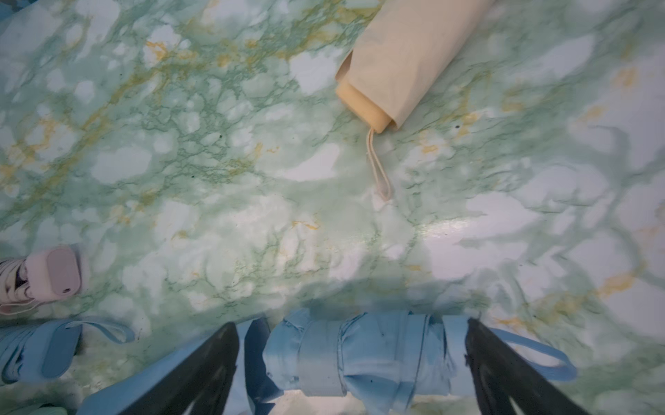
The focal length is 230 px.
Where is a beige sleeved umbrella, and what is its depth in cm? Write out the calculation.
Location: (414, 54)
Opposite edges: (349, 53), (425, 92)
Apparent span = √((425 - 349)² + (92 - 53)²) = 85 px
Actual span ≈ 6.6 cm
Depth = focal length × actual span / apparent span = 230 × 6.6 / 85 = 17.9 cm
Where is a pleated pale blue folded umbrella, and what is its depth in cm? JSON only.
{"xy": [360, 359], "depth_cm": 16.1}
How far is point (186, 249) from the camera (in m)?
0.233
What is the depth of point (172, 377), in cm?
7.0
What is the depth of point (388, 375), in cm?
15.8
